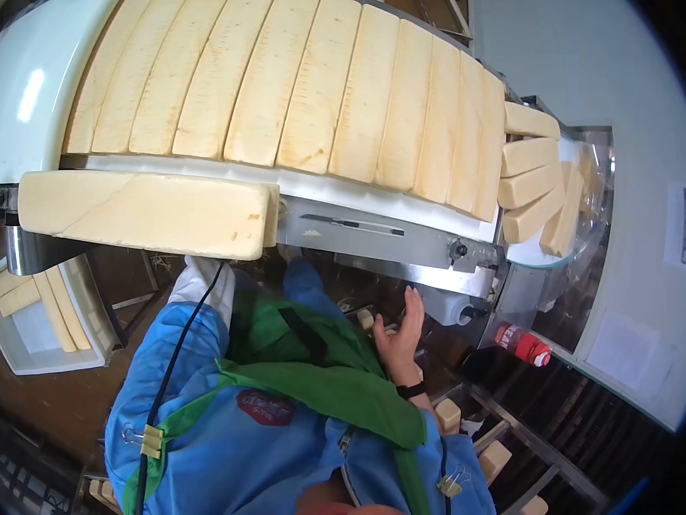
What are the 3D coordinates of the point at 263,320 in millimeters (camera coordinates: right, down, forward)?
(-172, 139, 550)

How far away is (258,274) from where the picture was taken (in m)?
1.259

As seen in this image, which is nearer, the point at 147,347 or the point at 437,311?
the point at 147,347

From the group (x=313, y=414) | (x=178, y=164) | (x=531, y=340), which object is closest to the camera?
(x=313, y=414)

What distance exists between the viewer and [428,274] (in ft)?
2.065

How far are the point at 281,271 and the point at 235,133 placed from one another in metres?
0.969

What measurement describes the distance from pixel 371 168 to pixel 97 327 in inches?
30.28

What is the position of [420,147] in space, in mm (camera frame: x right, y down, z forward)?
(138, -188, 415)

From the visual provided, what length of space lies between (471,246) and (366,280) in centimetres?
94.5

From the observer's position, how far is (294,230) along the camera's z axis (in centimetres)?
42.7

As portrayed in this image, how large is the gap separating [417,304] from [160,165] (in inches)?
20.47

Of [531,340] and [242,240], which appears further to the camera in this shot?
[531,340]

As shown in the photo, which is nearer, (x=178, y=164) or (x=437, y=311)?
(x=178, y=164)

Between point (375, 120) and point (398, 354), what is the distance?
16.08 inches

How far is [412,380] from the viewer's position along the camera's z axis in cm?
46.2

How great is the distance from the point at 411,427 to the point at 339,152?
0.373 m

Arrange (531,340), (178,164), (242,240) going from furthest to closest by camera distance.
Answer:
(531,340), (178,164), (242,240)

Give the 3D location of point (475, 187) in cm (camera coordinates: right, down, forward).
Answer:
(27.2, -13.9, 47.4)

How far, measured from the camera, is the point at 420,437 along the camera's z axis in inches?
8.57

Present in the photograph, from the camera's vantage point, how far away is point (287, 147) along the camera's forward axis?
34.8cm

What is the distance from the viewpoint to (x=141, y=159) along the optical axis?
315 millimetres

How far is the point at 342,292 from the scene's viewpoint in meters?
1.463

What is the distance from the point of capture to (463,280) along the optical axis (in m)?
0.609
